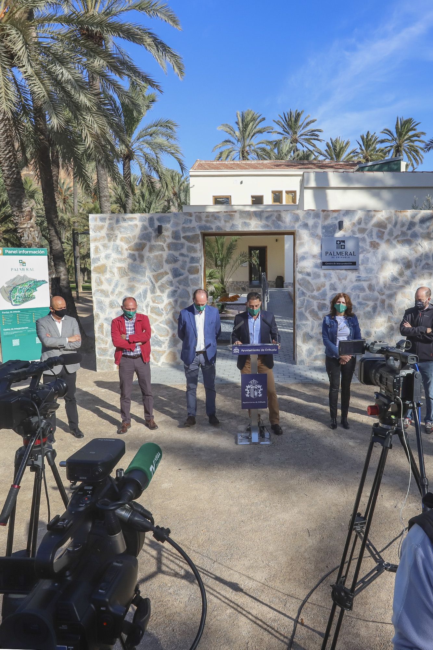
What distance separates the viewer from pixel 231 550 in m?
3.53

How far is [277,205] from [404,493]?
20983 mm

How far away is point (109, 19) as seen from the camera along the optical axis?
1081 centimetres

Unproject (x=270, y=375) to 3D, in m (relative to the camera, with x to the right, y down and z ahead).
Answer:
(0.70, 0.66, 5.93)

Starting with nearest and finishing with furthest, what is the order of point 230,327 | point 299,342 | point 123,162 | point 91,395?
point 91,395 → point 299,342 → point 230,327 → point 123,162

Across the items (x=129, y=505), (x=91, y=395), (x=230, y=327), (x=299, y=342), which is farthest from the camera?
(x=230, y=327)

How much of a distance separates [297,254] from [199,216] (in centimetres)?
215

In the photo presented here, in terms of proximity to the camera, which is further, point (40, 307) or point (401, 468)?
point (40, 307)

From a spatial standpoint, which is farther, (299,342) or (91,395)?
(299,342)

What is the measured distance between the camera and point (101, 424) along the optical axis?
643 centimetres

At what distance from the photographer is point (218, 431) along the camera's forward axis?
6113 millimetres

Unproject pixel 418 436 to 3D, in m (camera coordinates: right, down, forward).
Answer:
(1.10, 0.61, 2.47)

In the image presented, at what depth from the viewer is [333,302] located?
6137mm

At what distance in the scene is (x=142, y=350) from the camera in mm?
6121

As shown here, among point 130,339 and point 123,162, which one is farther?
point 123,162

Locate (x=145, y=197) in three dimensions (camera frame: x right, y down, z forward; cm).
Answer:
(-498, -886, 3167)

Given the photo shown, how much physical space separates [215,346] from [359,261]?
170 inches

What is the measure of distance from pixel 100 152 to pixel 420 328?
24.5 ft

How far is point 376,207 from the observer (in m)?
18.6

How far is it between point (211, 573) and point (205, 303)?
12.3ft

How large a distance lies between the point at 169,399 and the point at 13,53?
24.6 feet

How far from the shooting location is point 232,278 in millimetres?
28422

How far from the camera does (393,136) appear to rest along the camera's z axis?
119 ft
